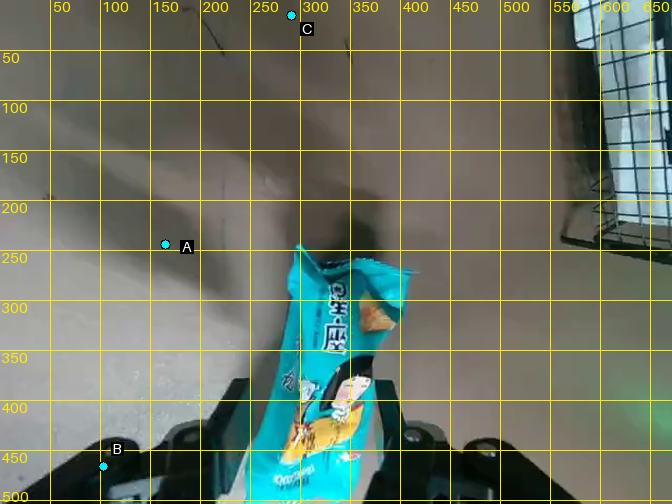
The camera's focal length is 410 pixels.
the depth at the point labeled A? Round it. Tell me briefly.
Maybe 7 inches.

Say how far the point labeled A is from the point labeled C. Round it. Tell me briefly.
Estimated: 4 inches.

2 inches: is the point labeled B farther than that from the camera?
Yep.

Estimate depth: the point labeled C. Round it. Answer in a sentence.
I'd say 6 inches.

